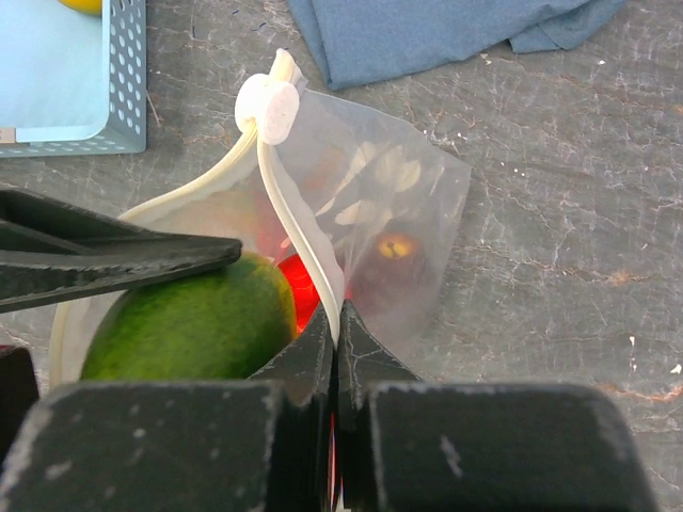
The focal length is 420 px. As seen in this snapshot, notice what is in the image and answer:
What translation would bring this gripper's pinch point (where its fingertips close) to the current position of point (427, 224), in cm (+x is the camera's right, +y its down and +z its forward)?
(7.8, -4.6, 22.1)

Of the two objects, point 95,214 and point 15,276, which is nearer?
point 15,276

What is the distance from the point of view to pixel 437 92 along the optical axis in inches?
14.88

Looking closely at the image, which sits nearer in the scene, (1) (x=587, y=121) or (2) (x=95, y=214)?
(2) (x=95, y=214)

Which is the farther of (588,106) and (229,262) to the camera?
(588,106)

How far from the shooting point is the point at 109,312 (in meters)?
0.11

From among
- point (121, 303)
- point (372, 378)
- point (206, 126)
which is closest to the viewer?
point (372, 378)

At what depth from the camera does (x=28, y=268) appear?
9.0 centimetres

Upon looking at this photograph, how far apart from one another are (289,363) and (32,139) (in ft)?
0.99

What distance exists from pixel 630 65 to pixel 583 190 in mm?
127

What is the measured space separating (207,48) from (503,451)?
0.42 metres

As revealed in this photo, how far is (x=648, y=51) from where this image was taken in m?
0.38

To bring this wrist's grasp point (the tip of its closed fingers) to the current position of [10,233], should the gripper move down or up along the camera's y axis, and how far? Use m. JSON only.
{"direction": "up", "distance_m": 0.023}

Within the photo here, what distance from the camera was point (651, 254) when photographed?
374mm

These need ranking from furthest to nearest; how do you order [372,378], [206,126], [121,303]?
[206,126] → [121,303] → [372,378]

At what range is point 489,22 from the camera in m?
0.36

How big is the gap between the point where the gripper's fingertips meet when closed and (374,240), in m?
0.22

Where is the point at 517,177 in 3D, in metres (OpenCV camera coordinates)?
(0.159, -0.072, 0.375)

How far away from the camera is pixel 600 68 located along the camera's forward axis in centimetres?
38.2

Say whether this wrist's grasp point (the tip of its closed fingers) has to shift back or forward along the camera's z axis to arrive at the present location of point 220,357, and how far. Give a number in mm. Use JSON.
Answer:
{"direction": "back", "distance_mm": 47}

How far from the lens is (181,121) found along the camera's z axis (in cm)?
37.3

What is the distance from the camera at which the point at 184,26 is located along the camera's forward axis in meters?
0.38

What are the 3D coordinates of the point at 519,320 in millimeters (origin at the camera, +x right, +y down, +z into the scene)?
(158, 56, 369)

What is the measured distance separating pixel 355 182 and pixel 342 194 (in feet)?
0.06

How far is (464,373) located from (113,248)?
320mm

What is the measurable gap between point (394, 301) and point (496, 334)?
9.6cm

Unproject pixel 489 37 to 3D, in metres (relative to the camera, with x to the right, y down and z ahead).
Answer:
(0.130, -0.192, 0.361)
